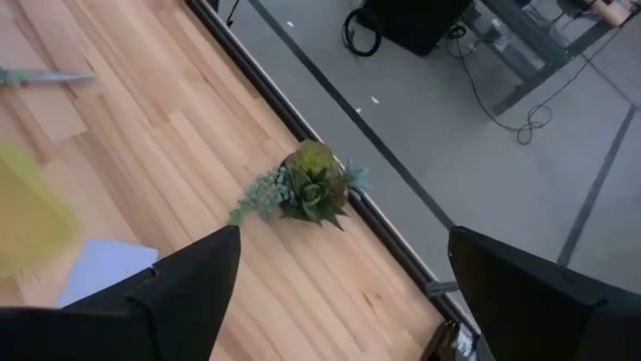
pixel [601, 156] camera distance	2739 mm
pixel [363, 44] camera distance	2168 mm
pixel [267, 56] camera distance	1855 mm
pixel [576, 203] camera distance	2292 mm
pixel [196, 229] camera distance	416 mm
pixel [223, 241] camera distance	92 mm
